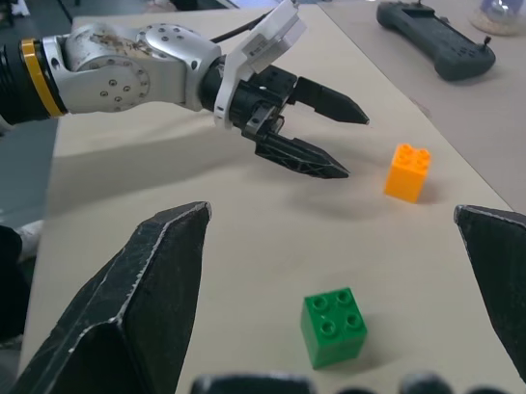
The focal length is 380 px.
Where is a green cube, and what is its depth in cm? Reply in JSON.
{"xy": [334, 327], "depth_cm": 22.1}
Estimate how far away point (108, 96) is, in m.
0.30
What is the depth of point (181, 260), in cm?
7.8
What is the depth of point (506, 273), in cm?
8.1
